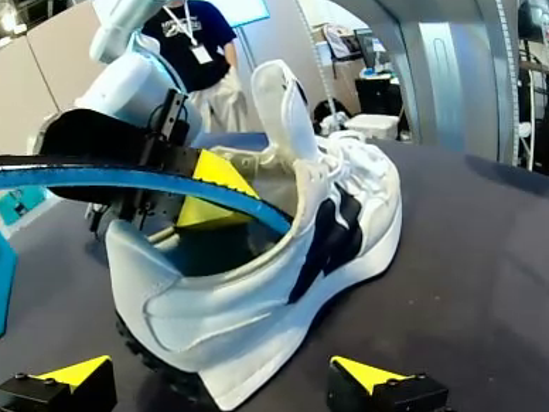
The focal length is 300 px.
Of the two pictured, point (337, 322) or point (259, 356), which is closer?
point (259, 356)

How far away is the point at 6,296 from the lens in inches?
13.29

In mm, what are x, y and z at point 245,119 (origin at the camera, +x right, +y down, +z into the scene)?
(-155, -507, 1699)

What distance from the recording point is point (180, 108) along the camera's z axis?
0.22m

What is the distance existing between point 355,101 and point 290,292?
2936 mm

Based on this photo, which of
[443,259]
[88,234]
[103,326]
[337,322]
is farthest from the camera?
[88,234]

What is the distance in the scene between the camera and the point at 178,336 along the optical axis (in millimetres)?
133

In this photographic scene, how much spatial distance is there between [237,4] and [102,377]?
200.5 cm

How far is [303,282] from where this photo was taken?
0.576 feet

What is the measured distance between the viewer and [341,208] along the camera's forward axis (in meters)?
0.21

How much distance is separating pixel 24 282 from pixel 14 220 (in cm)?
120.7

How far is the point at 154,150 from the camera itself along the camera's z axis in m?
0.20

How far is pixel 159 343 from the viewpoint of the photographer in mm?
130

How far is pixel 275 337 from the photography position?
6.65 inches

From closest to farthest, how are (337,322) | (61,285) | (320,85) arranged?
(337,322), (61,285), (320,85)

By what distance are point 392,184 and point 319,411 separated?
0.611 feet

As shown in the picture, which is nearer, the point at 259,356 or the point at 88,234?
the point at 259,356

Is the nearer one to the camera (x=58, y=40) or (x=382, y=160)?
(x=382, y=160)

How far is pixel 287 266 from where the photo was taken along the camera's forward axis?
160 mm

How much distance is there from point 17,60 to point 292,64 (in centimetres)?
231.4

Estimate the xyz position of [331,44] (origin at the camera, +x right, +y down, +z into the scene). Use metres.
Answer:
(0.641, -1.656, 2.726)

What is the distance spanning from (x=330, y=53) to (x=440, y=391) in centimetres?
322.5

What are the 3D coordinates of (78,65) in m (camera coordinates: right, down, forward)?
(-1.338, -1.088, 1.662)
